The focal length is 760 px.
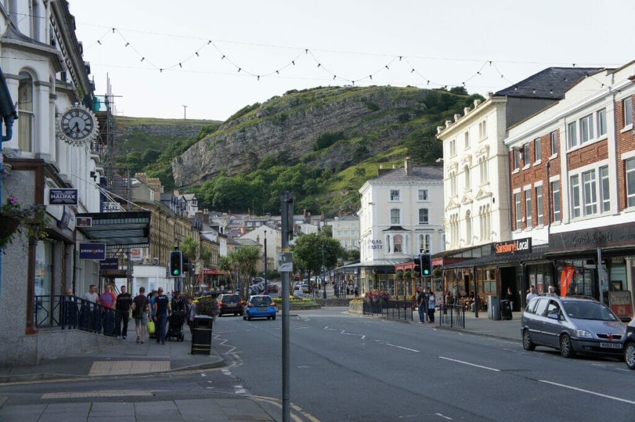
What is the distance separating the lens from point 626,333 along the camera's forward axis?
17547 mm

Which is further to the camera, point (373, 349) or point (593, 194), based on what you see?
point (593, 194)

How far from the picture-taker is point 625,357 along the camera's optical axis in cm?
1744

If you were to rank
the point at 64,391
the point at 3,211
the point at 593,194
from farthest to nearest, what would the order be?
the point at 593,194 > the point at 64,391 > the point at 3,211

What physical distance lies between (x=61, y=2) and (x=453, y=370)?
20513mm

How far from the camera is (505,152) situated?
153 feet

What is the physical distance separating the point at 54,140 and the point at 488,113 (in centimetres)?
3161

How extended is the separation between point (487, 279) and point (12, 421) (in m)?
40.7

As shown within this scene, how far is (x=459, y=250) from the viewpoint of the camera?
168ft

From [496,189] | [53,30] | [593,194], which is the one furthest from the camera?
[496,189]

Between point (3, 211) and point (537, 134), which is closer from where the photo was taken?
point (3, 211)

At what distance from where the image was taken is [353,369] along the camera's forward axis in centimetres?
1775

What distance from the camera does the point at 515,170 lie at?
45.2m

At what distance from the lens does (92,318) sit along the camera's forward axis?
22.3 m

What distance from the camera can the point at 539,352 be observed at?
21.7m

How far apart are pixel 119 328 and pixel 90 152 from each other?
10.4 metres

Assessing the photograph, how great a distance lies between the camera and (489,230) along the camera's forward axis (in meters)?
49.1

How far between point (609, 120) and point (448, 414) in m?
25.5

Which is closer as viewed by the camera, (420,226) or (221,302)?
(221,302)

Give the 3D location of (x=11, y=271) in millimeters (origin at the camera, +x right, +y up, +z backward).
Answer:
(-7089, -1393, -17641)

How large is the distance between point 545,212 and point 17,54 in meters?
29.1

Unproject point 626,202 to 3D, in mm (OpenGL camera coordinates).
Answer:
(13090, 368, -32250)

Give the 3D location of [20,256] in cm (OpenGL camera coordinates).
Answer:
(-693, -106, -1775)
